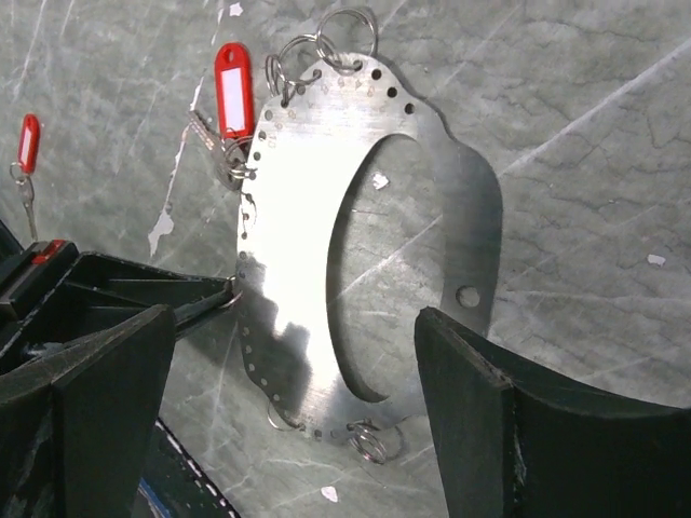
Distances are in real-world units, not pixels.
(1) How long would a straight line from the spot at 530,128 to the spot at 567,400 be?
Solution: 115 millimetres
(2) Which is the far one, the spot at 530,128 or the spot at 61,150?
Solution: the spot at 61,150
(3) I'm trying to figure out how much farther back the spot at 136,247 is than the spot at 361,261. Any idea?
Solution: 89 millimetres
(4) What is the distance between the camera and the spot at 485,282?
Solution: 179 millimetres
